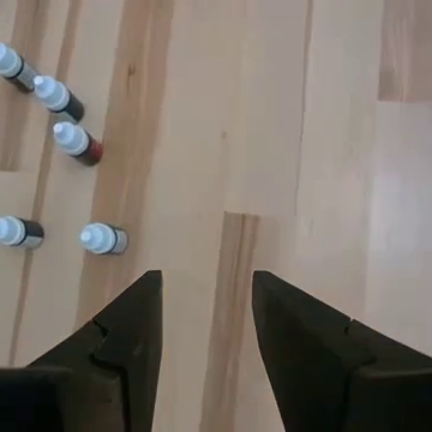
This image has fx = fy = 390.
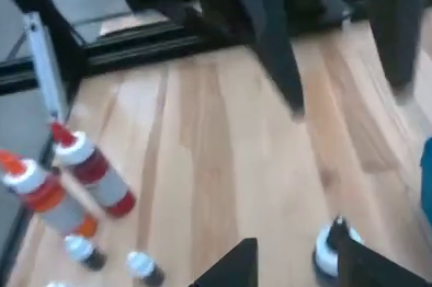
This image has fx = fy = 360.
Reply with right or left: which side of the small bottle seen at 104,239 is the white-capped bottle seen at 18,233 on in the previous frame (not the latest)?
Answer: left
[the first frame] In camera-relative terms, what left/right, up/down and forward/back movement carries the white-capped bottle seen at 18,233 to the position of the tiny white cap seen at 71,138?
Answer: 35 mm to the right, 57 mm up, 9 mm back
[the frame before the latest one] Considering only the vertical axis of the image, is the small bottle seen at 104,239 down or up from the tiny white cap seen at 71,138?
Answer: down
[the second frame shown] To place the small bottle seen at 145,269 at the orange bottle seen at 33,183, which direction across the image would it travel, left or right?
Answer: left
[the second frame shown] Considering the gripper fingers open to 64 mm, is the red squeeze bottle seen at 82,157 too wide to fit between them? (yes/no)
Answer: no
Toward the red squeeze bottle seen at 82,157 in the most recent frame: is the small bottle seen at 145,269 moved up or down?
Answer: up
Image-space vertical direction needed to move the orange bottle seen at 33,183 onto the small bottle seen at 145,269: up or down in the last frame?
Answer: down
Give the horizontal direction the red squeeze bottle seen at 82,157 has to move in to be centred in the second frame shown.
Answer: right
